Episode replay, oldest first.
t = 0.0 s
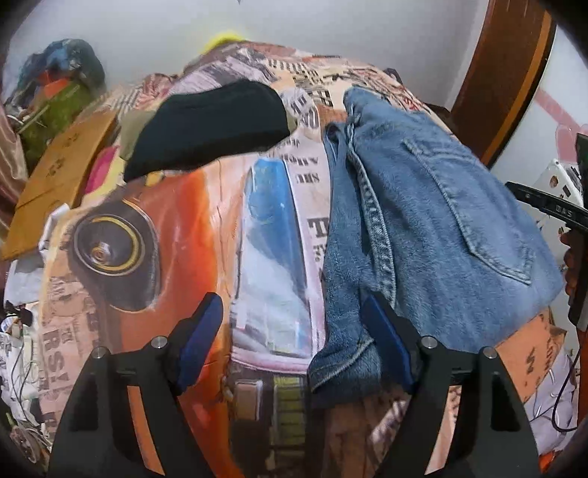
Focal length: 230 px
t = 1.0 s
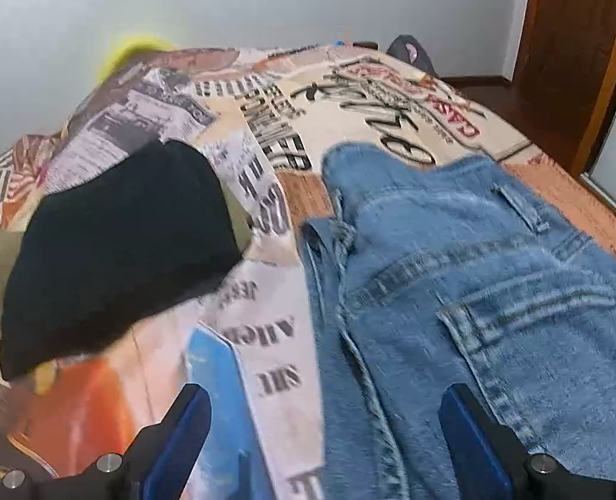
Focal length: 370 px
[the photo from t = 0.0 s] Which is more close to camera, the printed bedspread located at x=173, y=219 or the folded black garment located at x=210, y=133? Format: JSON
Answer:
{"estimate": "printed bedspread"}
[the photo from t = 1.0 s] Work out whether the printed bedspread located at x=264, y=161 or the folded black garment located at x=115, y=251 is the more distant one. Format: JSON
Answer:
{"estimate": "printed bedspread"}
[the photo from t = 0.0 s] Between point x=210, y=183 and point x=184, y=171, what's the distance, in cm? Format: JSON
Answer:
{"estimate_cm": 7.0}
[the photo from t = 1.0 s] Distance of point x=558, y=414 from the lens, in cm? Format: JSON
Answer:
{"estimate_cm": 10.2}
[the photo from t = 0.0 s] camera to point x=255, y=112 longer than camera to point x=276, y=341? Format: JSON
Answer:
{"estimate": true}
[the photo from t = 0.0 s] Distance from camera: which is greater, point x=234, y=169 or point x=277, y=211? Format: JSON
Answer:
{"estimate": "point x=234, y=169"}
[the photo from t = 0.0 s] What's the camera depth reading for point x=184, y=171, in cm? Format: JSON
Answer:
{"estimate_cm": 29.0}
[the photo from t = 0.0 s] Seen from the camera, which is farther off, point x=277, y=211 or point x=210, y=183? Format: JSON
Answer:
{"estimate": "point x=210, y=183"}
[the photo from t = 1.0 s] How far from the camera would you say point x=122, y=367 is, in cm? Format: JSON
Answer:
{"estimate_cm": 23.0}
